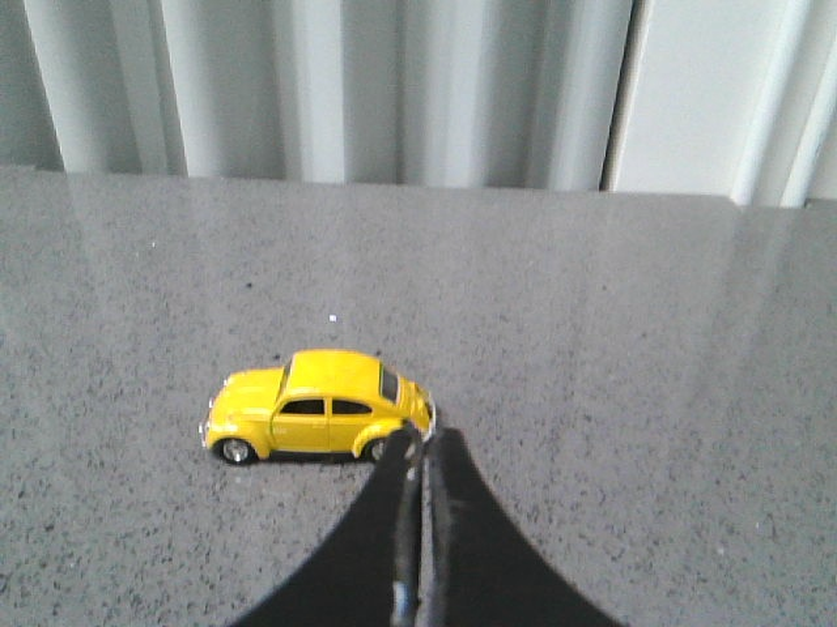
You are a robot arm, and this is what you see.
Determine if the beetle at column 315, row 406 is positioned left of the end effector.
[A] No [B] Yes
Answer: B
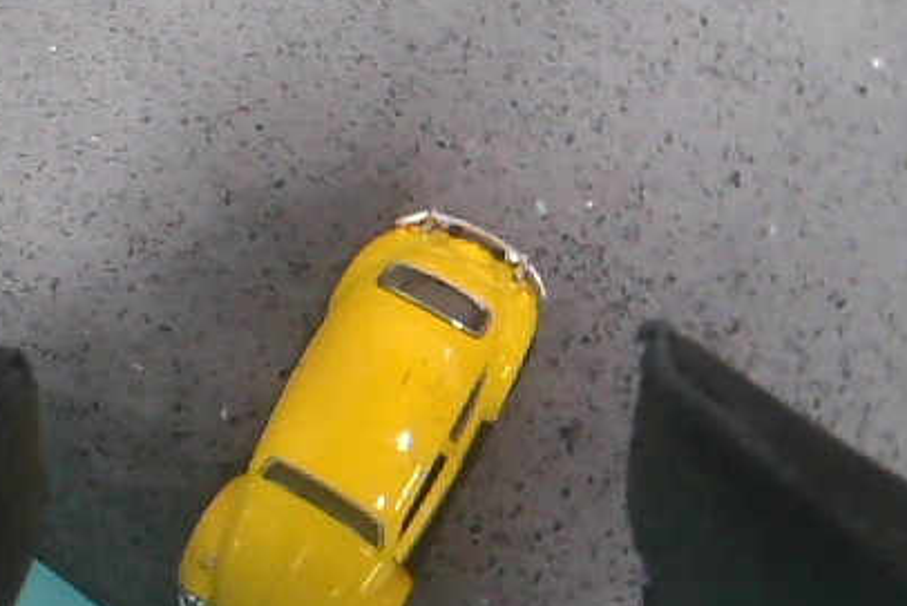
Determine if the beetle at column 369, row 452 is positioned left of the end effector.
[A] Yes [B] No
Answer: B
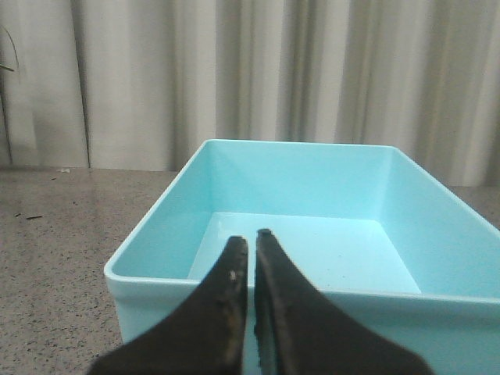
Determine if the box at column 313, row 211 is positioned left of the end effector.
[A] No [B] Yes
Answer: A
